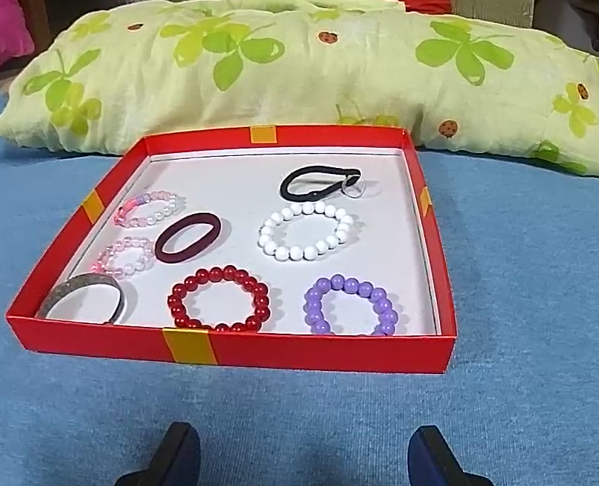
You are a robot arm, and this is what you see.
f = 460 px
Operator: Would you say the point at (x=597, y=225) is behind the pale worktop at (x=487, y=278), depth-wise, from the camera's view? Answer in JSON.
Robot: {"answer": null}
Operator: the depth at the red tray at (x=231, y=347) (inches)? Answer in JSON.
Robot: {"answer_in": 9.1}
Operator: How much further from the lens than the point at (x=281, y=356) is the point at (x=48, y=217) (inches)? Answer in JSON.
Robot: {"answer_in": 6.2}
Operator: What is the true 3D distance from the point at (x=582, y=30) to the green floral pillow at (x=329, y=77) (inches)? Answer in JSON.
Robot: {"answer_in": 34.0}
